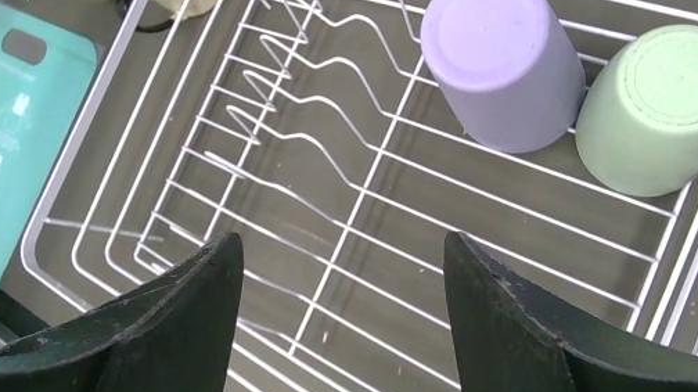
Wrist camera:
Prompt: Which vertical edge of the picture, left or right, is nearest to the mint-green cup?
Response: right

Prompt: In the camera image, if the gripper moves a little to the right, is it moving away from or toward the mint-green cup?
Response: toward

